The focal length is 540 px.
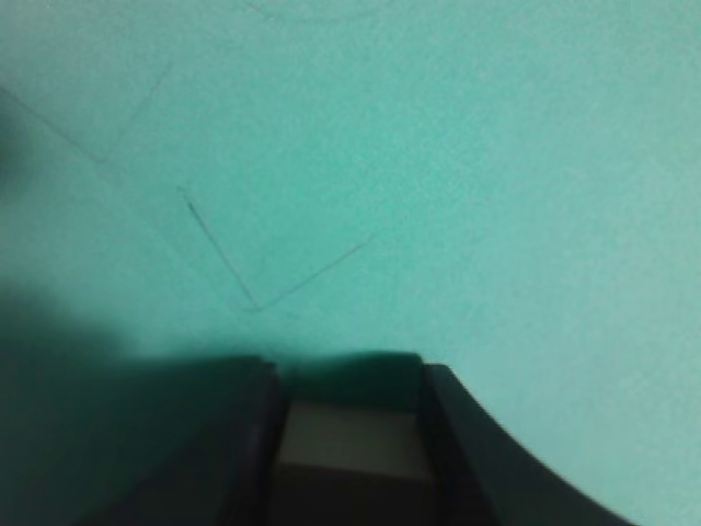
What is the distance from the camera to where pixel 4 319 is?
4.79 inches

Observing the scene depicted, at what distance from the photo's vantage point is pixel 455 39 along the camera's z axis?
120mm

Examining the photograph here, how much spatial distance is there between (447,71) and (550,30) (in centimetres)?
2.5

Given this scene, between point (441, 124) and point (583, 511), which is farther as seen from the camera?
point (441, 124)

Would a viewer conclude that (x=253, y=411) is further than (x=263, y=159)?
No

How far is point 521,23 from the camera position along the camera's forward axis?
0.395 ft

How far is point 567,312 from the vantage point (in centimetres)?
12.7

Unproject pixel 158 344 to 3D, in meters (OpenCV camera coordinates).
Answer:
(-0.045, 0.023, 0.123)

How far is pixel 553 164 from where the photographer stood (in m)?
0.123

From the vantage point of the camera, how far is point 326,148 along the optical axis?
0.399 ft

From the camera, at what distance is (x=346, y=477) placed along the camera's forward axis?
9.3 centimetres

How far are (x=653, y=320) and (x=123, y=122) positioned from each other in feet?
0.426

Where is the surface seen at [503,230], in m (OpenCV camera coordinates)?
(0.035, -0.003, 0.124)

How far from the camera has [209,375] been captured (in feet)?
0.408

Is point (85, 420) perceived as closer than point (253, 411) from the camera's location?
No

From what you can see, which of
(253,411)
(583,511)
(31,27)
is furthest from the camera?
(31,27)

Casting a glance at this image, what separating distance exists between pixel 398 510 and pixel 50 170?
10.1cm

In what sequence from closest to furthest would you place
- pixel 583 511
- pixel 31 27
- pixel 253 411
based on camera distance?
1. pixel 583 511
2. pixel 253 411
3. pixel 31 27

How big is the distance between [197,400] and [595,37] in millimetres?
122

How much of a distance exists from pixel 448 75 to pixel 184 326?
0.271 ft

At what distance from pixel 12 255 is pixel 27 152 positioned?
0.023 m

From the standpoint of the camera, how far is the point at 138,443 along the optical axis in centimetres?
12.5

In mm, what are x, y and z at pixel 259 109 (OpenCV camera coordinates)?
(-21, -30, 121)
